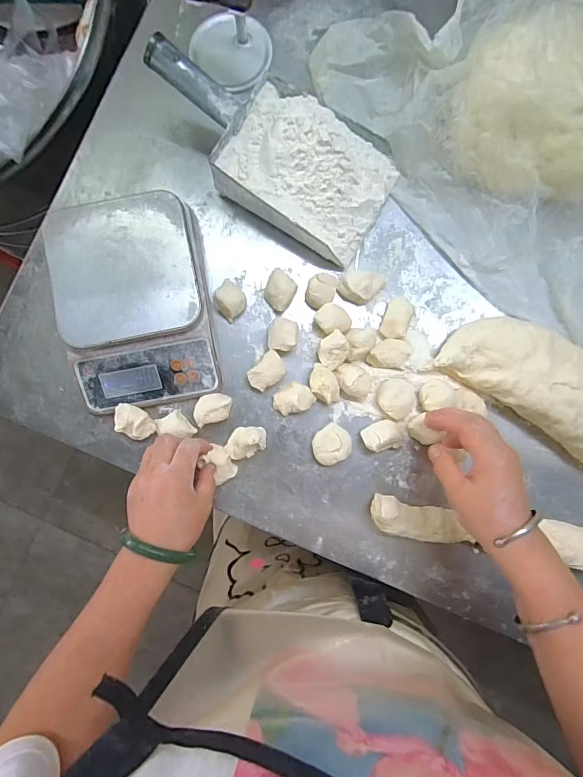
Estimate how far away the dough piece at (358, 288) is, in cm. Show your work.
Edge pixels: (337, 286), (384, 286)
Actual span ≈ 5.2 cm
Span in the image = 384 − 337 = 47 px
Focal length ≈ 410 px
Depth = focal length × actual span / span in the image = 410 × 5.2 / 47 = 45.4 cm
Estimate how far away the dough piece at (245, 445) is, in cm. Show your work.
Edge pixels: (223, 447), (265, 447)
Actual span ≈ 4.6 cm
Span in the image = 265 − 223 = 42 px
Depth = focal length × actual span / span in the image = 410 × 4.6 / 42 = 44.9 cm
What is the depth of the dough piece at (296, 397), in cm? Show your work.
Edge pixels: (272, 399), (315, 399)
Actual span ≈ 4.7 cm
Span in the image = 315 − 272 = 43 px
Depth = focal length × actual span / span in the image = 410 × 4.7 / 43 = 44.8 cm
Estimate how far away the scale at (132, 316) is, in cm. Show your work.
Edge pixels: (116, 197), (152, 406)
Actual span ≈ 22.5 cm
Span in the image = √((152 − 116)² + (406 − 197)²) = 212 px
Depth = focal length × actual span / span in the image = 410 × 22.5 / 212 = 43.5 cm
